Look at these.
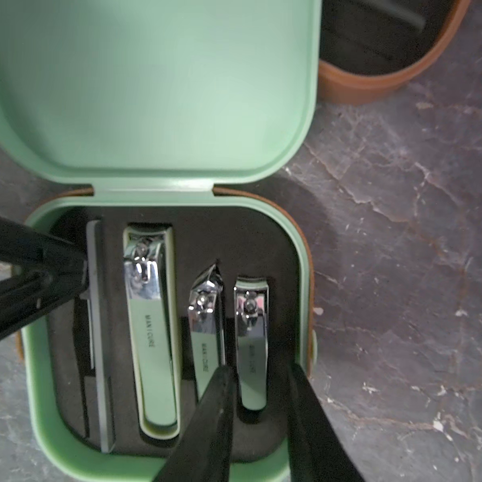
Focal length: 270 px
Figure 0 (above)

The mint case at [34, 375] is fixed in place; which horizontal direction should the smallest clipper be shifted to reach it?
Left.
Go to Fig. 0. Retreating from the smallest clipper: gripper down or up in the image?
Down.
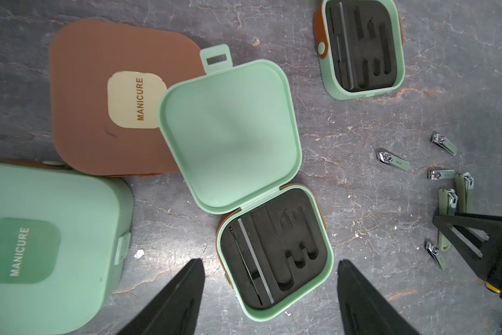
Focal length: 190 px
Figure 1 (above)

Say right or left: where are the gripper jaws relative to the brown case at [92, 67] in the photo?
Right.
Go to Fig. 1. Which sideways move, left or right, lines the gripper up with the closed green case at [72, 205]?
Left.
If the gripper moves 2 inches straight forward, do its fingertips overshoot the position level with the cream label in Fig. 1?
No.
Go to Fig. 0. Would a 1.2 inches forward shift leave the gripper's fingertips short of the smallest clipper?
No.
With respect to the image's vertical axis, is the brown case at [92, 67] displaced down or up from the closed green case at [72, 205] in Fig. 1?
Up.
